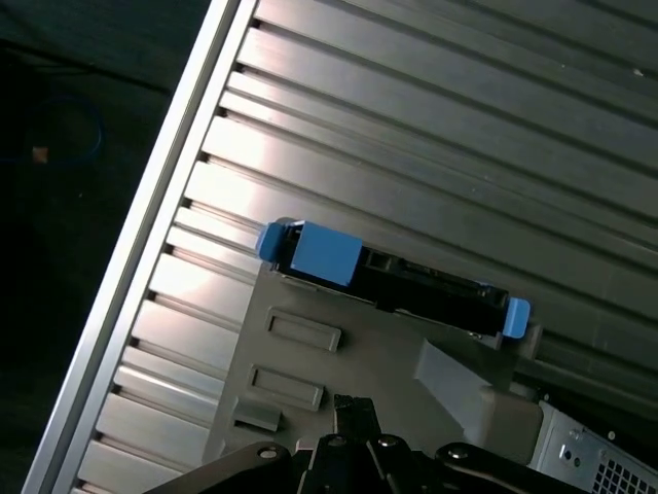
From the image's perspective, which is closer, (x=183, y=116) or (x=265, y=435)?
(x=265, y=435)

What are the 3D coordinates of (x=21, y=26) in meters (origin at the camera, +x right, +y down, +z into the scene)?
(-0.884, -0.647, 1.154)

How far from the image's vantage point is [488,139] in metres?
0.334

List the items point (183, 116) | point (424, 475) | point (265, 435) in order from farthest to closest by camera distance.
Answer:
point (183, 116) > point (265, 435) > point (424, 475)

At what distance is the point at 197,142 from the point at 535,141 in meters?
0.277

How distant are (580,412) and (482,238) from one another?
0.141m

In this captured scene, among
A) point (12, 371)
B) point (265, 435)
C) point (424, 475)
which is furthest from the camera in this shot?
point (12, 371)

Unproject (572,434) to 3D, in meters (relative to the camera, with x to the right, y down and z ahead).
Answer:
(0.177, 0.133, 0.293)

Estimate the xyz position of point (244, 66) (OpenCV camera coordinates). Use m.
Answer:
(-0.071, -0.153, 0.334)

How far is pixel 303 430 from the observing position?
0.317 metres

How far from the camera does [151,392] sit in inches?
12.71

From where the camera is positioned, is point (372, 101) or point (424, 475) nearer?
point (424, 475)

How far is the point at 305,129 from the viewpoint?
332mm

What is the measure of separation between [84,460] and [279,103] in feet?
1.068

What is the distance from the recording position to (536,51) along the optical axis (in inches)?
13.25

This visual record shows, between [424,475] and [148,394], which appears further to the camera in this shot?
[148,394]

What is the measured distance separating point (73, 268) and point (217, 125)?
105.3cm

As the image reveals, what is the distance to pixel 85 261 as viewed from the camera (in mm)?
1153

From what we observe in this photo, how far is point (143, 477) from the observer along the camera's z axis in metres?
0.320

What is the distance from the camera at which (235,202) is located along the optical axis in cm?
32.9

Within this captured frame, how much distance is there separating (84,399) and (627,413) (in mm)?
441

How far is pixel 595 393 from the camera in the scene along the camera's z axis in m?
0.330

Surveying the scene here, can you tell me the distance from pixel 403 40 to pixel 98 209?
1.097m
